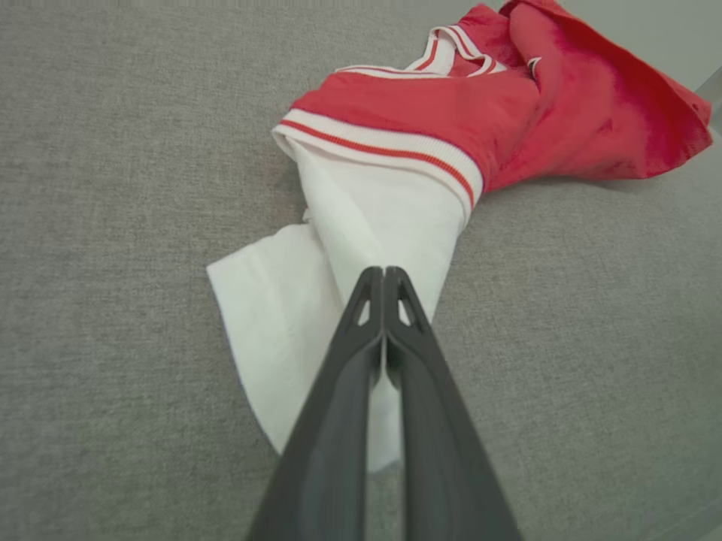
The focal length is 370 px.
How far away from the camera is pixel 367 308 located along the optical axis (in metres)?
0.09

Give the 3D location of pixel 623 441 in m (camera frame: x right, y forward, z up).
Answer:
(0.121, 0.163, -0.079)

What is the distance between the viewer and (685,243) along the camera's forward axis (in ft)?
0.82

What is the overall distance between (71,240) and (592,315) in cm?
23.0

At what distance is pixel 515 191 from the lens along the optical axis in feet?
0.69

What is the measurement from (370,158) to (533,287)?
0.10 meters

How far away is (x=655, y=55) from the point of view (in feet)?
2.56

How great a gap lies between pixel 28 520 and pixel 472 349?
0.499 ft

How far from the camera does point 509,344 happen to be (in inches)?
6.37

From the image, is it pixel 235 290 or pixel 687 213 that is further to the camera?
pixel 687 213

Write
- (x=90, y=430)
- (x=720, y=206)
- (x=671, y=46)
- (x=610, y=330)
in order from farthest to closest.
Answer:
1. (x=671, y=46)
2. (x=720, y=206)
3. (x=610, y=330)
4. (x=90, y=430)

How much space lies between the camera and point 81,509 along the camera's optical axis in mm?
100

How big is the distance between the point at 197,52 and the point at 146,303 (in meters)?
0.14

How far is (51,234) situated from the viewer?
125mm

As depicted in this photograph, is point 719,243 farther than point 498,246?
Yes

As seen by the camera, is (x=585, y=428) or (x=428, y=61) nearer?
(x=585, y=428)

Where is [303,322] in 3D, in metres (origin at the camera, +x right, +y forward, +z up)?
(-0.020, 0.129, -0.018)

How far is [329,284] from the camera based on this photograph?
0.13 metres

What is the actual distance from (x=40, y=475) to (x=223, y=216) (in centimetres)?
9.7

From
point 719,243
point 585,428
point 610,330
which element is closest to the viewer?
point 585,428

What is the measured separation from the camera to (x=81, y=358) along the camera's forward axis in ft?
0.37

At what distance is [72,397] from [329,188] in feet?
0.34

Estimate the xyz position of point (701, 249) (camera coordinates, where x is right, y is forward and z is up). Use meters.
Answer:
(0.251, 0.254, 0.015)
